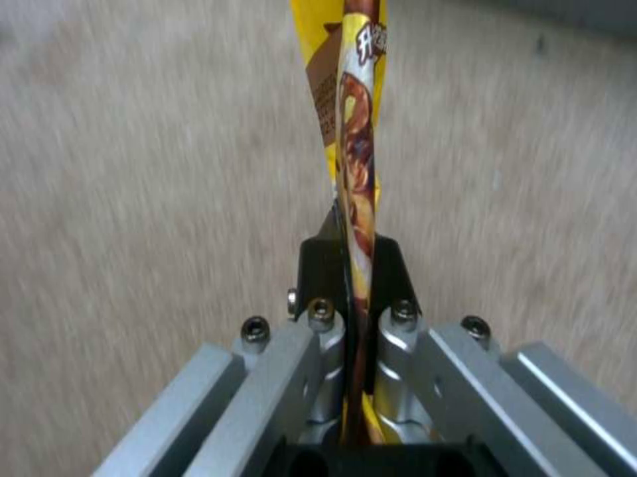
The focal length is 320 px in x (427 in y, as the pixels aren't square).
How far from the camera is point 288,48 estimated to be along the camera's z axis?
270 millimetres

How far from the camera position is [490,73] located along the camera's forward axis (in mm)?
254

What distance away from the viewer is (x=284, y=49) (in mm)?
269

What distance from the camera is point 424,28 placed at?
0.269 m

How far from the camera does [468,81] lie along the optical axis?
254mm

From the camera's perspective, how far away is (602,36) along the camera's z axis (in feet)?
0.927

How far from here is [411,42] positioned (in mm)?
263

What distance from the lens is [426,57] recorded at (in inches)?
10.16
